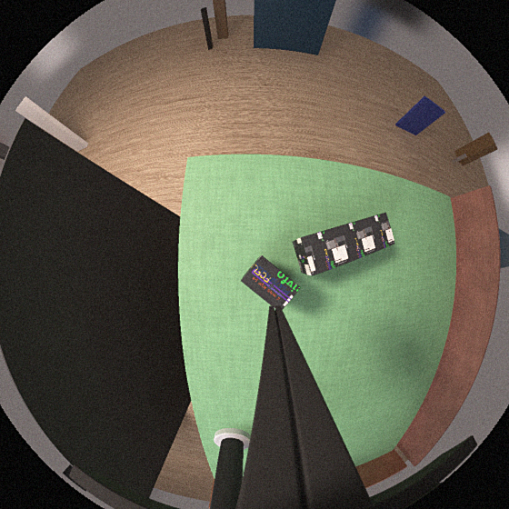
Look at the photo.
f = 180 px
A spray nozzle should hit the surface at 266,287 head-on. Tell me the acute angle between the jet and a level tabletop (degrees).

Roughly 90°.

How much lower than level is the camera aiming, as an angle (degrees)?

Roughly 88°.

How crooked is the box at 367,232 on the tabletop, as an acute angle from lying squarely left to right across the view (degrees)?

Roughly 17°.

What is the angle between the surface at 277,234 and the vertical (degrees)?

Roughly 90°.

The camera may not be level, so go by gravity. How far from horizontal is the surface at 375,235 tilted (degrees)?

Roughly 0°.

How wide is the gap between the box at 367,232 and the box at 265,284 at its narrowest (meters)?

Roughly 0.026 m.

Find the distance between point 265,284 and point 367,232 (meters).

Roughly 0.178 m.

